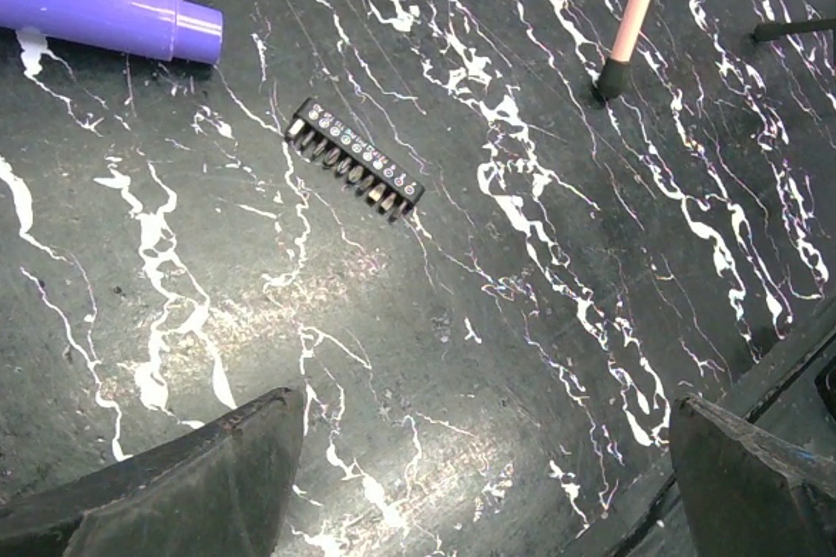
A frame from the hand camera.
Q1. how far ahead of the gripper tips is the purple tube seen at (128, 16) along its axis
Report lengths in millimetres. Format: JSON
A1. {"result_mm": 196}

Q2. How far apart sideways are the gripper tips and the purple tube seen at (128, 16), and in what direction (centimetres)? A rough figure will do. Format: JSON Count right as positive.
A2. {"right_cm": -16}

